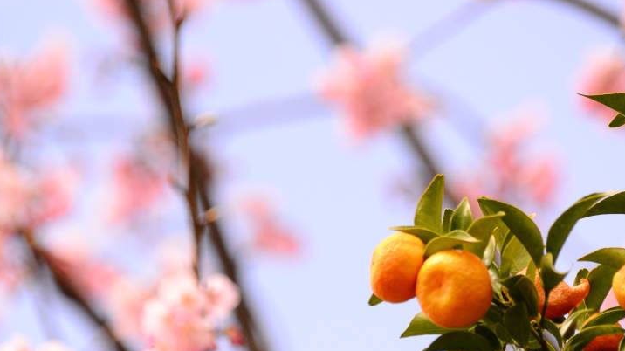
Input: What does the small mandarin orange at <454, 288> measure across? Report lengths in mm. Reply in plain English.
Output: The real width of the small mandarin orange at <454, 288> is roughly 35 mm.
